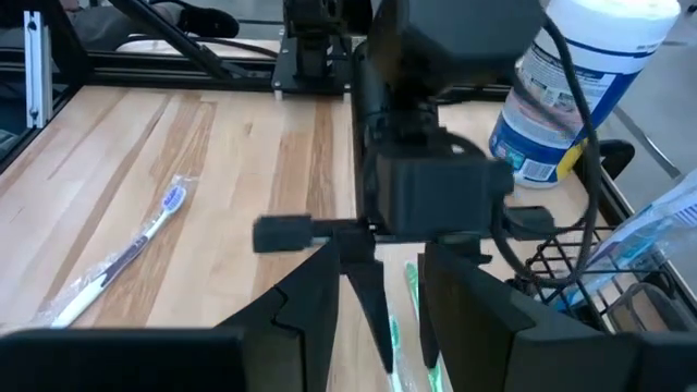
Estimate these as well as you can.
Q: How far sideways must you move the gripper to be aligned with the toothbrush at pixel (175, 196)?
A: Left: 20 cm.
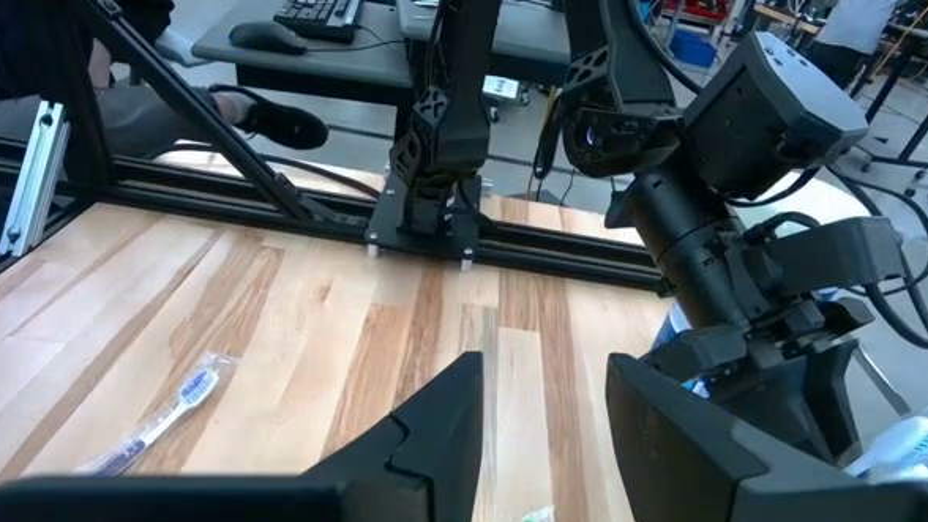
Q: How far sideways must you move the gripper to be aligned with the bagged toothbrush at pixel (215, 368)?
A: Left: 24 cm.
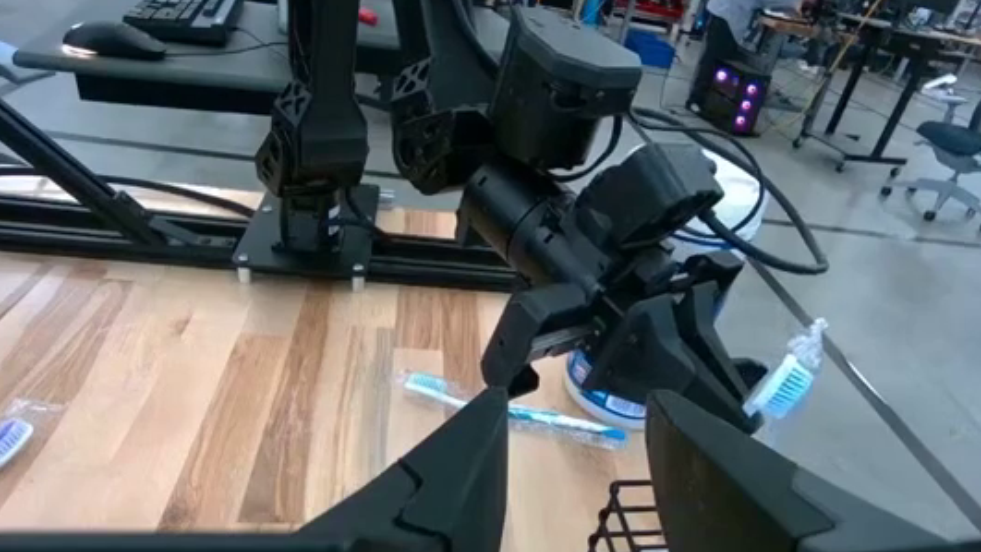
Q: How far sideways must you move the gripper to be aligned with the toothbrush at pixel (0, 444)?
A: Left: 33 cm.
